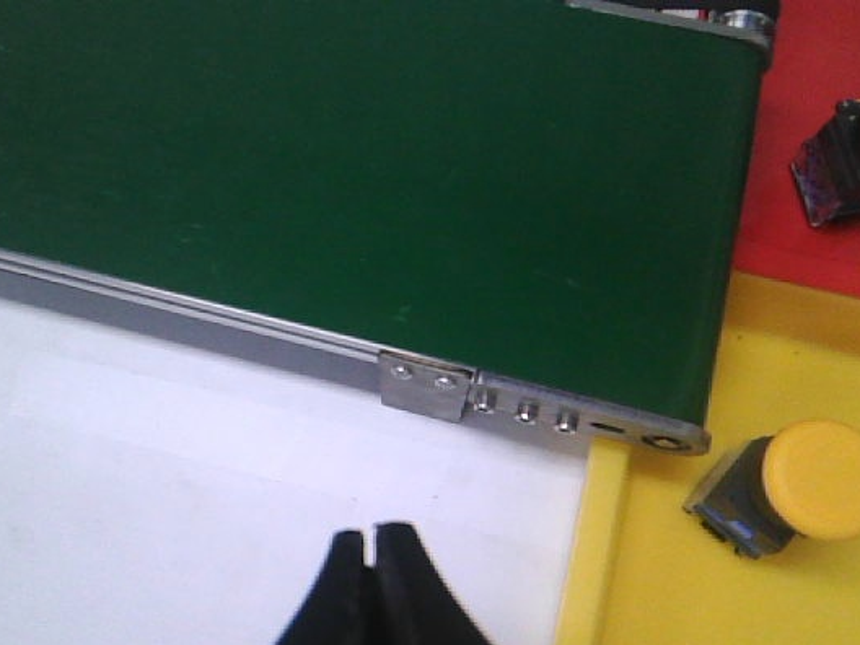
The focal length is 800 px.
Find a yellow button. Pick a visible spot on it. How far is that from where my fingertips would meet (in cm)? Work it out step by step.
Where the fingertips would meet: pixel (388, 592), depth ≈ 11.7 cm
Yellow button: pixel (826, 476), depth ≈ 25.2 cm
Forward = object depth - fingertip depth = 25.2 - 11.7 = 13.5 cm
Right of the fingertips ≈ 14.0 cm
Down from the fingertips ≈ 0.0 cm
Straight-line distance = √(forward² + right² + down²) = √(13.5² + 14.0² + 0.0²) = 19.4 cm
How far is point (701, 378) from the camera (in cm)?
27.1
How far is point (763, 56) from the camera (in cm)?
30.6
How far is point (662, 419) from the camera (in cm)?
26.6
